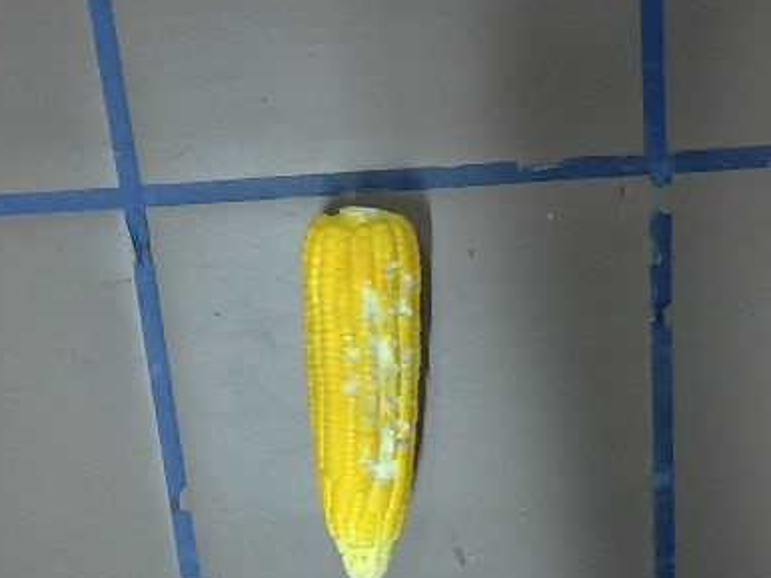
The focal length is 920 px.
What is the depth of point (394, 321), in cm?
37.8
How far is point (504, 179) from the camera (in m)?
0.40
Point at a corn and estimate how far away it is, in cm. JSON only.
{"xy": [360, 249], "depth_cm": 37.1}
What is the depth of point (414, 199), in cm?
40.5
